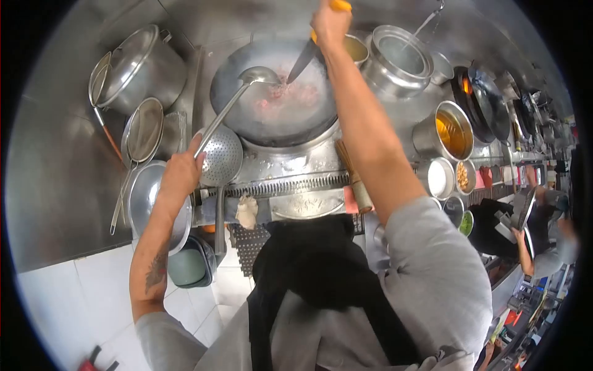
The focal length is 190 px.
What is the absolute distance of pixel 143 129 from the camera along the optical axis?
1.778 feet

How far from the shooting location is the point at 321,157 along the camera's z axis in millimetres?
726

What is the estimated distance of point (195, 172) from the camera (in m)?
0.34

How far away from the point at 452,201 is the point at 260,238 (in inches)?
51.40

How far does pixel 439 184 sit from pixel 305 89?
0.58 metres

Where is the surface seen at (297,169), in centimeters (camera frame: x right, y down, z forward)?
(0.8, -8.8, 72.8)

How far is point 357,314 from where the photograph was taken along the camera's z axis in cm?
17.8

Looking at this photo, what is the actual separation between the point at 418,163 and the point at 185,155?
86.4 cm

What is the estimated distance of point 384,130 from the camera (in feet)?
0.86

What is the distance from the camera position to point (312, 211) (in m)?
0.61

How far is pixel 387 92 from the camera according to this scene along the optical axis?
0.74 meters

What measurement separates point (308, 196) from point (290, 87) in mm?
364

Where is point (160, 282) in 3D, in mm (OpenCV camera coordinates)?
(-250, 166, 254)

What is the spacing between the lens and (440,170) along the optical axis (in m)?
0.55

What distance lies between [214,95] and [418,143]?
0.84m

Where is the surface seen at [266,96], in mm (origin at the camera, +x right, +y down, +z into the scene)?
(-95, -314, 564)

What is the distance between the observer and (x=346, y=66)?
0.26 m

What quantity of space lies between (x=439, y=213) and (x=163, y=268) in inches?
17.62

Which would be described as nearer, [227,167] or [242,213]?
[242,213]
